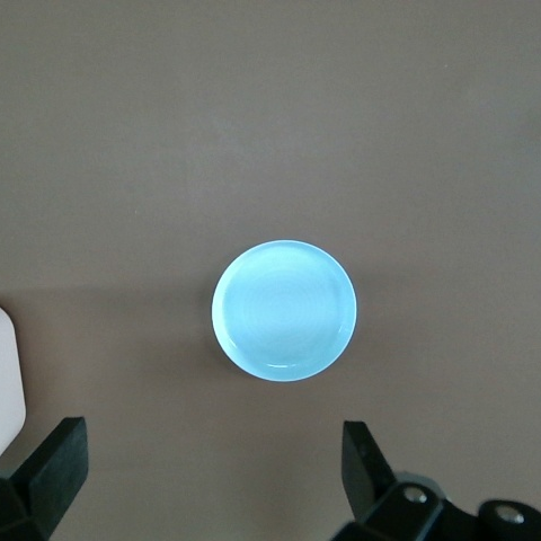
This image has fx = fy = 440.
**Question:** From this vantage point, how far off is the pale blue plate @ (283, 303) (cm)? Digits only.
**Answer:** 57.2

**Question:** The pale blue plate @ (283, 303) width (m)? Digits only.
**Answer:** 0.184

